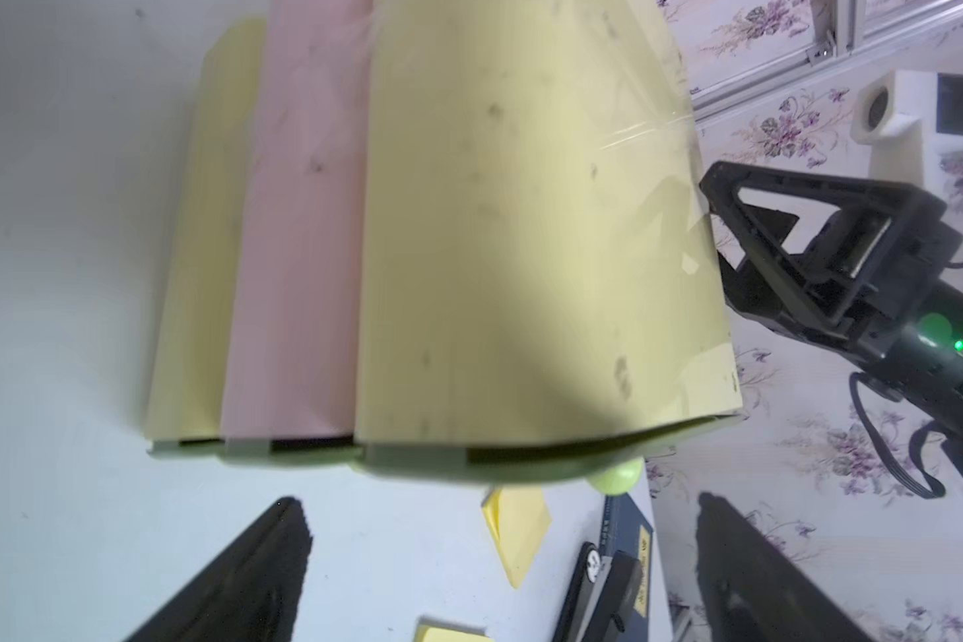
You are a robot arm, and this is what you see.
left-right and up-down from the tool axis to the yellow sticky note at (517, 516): 0.5 centimeters to the right, 28.8 centimeters down
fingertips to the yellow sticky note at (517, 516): 35.4 centimeters
